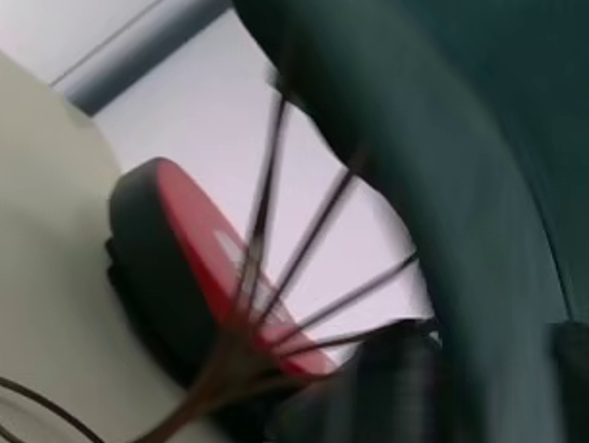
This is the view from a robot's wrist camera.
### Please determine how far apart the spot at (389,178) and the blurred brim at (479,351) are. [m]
Approximately 0.023 m

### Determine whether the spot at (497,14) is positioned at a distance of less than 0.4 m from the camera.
Yep

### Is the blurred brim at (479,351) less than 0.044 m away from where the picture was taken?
Nope

